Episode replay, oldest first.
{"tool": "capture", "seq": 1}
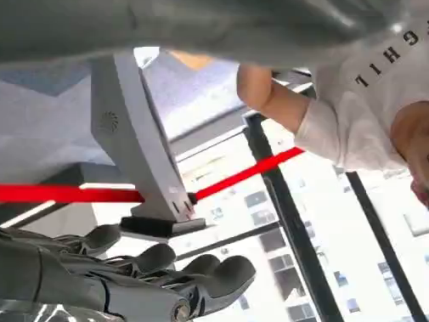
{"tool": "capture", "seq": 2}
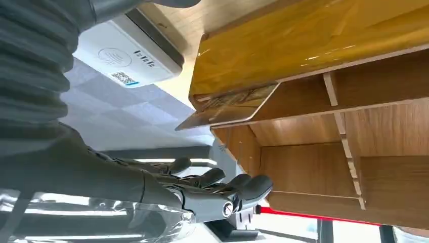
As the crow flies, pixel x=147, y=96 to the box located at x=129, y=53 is 7 ft.
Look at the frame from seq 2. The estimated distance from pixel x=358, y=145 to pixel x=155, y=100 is 7 ft.
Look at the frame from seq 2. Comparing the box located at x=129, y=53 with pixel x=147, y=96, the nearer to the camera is the box located at x=129, y=53.
